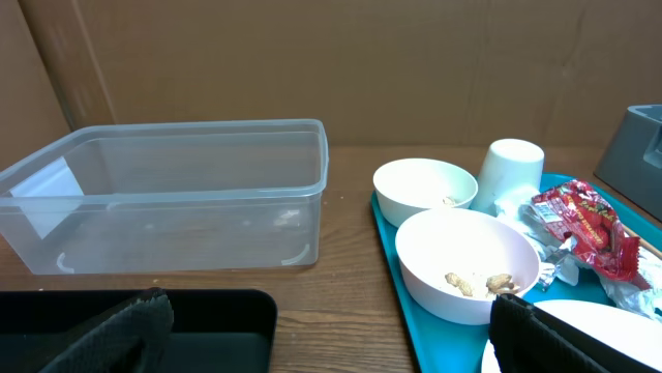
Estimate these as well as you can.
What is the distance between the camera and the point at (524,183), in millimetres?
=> 377 mm.
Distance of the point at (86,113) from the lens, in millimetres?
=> 625 mm.
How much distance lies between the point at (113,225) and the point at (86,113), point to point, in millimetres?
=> 453 mm.
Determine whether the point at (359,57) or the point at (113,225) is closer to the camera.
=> The point at (113,225).
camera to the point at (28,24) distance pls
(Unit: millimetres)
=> 542 mm.
